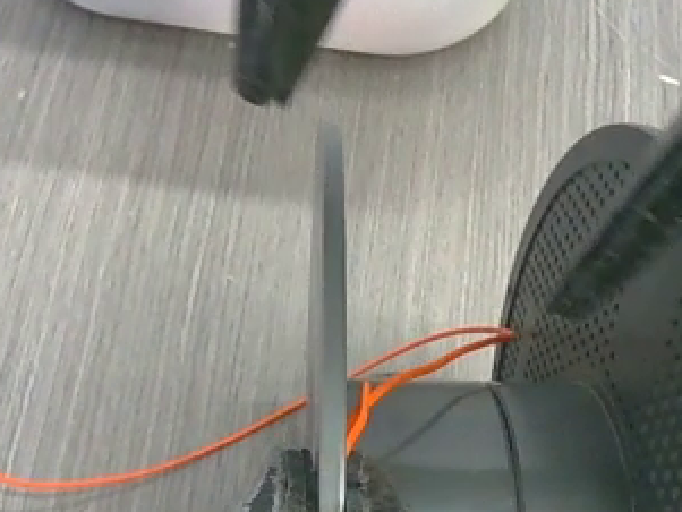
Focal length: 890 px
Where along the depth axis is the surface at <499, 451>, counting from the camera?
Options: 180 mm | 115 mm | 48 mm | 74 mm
180 mm
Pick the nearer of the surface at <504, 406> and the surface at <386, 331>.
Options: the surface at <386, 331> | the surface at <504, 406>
the surface at <504, 406>
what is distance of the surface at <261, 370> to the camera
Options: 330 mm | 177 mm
330 mm
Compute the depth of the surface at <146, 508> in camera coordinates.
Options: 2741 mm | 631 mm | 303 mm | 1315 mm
303 mm
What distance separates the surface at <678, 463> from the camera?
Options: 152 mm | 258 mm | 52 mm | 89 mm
152 mm
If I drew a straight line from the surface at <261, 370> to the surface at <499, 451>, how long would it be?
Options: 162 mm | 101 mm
162 mm
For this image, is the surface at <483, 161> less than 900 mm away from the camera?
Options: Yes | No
Yes
